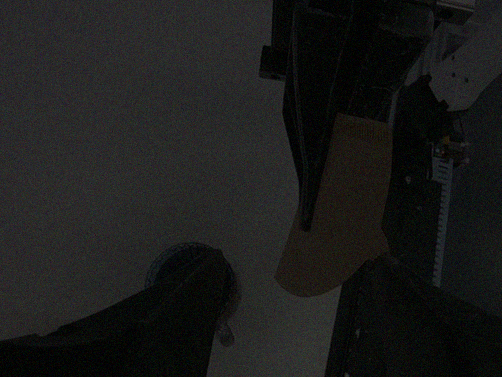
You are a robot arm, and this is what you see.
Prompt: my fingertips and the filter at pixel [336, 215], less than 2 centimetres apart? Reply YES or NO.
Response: NO

